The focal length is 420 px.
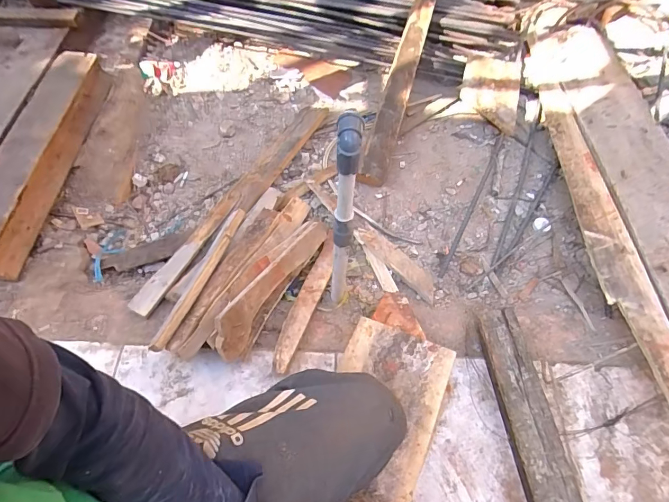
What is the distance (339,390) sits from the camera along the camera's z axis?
588 millimetres

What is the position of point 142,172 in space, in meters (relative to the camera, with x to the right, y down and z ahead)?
(-0.503, -0.204, 1.108)

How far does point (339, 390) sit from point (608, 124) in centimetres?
97.9

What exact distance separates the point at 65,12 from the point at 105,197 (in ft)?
1.835

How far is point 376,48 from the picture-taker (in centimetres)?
126.7

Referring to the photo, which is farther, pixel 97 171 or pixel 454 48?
pixel 454 48

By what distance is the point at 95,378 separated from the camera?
13.62 inches

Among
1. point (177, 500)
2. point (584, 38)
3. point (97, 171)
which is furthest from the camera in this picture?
point (584, 38)

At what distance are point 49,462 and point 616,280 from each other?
3.006 feet

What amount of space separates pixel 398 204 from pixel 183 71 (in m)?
0.818

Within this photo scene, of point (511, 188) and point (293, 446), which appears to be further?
point (511, 188)

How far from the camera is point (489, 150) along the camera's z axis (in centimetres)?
113.9

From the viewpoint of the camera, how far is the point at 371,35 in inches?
49.65

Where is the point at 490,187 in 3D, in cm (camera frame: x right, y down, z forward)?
(39.8, -16.2, 108.1)

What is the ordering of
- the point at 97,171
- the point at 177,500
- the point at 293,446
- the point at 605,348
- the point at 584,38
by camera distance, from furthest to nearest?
the point at 584,38, the point at 97,171, the point at 605,348, the point at 293,446, the point at 177,500

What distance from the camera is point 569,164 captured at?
1013 mm

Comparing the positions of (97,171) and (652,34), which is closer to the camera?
(97,171)

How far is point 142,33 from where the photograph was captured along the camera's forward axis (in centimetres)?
131.8

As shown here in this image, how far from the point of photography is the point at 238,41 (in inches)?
51.84

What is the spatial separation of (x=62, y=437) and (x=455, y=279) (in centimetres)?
78.6

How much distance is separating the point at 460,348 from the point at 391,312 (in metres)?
0.149

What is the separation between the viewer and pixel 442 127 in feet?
3.918

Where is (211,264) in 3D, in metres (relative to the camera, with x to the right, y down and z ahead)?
(-0.247, 0.027, 0.850)
